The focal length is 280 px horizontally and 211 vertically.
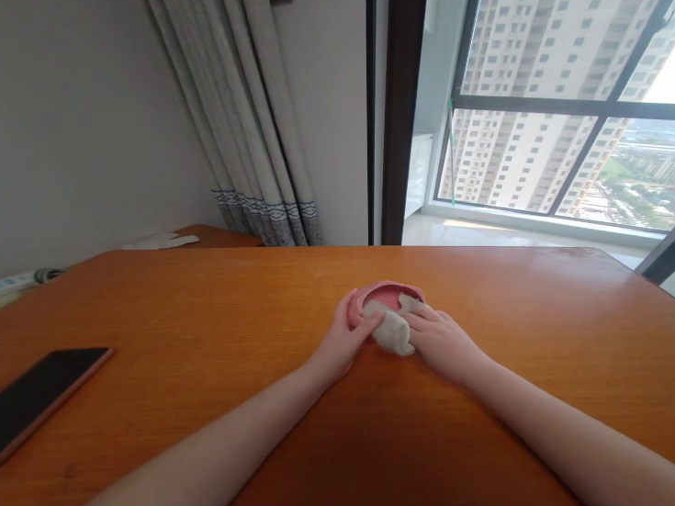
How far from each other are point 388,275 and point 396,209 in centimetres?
63.1

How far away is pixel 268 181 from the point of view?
96.7 centimetres

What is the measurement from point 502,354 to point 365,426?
0.740 feet

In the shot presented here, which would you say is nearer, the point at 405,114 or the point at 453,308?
the point at 453,308

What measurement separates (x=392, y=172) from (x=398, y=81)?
33.6 cm

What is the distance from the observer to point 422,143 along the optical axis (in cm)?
218.0

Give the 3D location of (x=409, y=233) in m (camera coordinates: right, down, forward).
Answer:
(0.763, -0.261, 2.881)

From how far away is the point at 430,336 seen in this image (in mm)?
308

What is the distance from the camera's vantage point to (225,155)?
41.16 inches

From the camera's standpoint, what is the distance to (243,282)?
2.026 feet

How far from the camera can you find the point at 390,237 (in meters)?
1.20

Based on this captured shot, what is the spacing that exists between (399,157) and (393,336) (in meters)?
0.89

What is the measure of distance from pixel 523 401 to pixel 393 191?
3.217 feet

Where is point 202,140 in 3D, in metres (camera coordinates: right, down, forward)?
(-0.422, -0.480, 1.057)

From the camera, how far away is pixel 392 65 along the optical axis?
810 millimetres

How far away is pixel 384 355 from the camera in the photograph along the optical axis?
37.5 centimetres

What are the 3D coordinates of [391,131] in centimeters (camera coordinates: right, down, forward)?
(18.1, -52.4, 93.3)

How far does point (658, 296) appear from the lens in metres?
0.42

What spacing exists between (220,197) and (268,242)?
29.8cm
